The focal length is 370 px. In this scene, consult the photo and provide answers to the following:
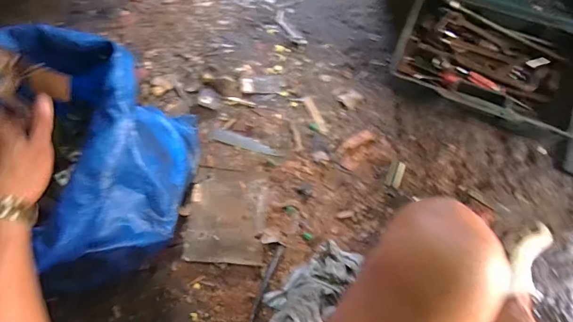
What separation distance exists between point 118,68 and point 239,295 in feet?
1.589

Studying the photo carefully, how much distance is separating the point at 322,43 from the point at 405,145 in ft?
1.227

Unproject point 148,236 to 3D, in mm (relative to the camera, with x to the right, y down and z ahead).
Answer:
(-235, 128, 633)

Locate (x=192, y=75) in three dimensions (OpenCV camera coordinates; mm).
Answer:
(-245, -223, 965)

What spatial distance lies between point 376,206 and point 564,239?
1.316ft

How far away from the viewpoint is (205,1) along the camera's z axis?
3.487 feet

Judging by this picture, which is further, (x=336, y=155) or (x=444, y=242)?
(x=336, y=155)

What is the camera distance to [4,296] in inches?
13.04

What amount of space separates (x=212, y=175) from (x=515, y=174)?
0.693 meters

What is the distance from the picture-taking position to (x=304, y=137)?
2.938ft

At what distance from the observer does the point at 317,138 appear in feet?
2.941

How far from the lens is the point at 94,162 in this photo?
516mm

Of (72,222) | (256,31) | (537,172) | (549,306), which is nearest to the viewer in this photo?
(72,222)

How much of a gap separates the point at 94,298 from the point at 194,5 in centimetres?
79.5

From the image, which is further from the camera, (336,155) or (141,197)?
(336,155)

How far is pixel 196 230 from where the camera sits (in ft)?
2.607

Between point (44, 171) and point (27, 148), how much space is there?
0.096 feet

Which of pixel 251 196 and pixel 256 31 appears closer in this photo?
pixel 251 196

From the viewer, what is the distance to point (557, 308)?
753mm

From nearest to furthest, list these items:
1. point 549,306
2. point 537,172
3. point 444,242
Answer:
point 444,242 < point 549,306 < point 537,172

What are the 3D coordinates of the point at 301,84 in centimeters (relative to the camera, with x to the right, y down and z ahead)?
(3.8, -20.0, 96.4)

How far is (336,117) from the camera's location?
36.20 inches

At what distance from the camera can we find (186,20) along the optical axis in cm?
103.8
